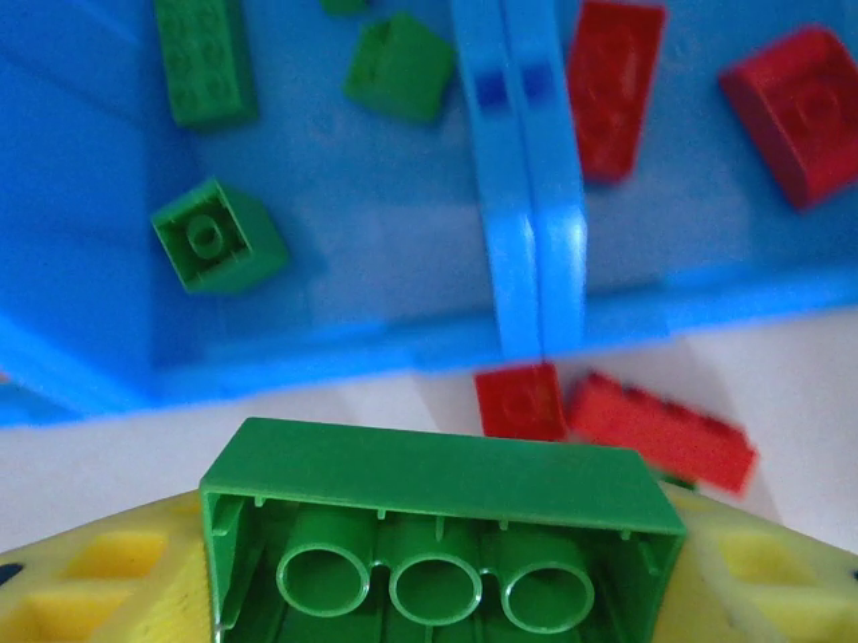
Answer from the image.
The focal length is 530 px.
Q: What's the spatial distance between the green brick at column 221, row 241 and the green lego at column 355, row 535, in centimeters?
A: 16.1 cm
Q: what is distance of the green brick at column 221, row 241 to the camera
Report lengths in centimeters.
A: 20.3 cm
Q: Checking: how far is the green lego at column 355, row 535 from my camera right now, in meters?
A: 0.071 m
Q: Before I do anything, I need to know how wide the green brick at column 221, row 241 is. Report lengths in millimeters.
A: 43 mm
